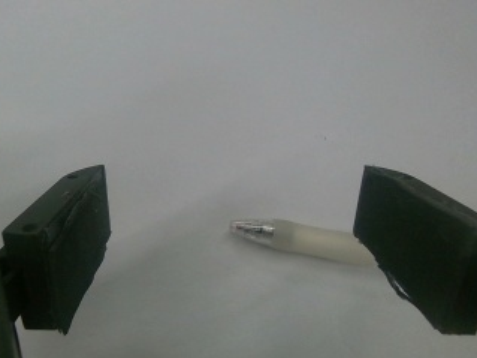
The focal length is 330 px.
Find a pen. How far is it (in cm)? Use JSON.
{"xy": [301, 238], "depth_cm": 12.2}
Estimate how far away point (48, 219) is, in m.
0.066
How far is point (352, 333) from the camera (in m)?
0.115
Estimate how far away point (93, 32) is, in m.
0.176
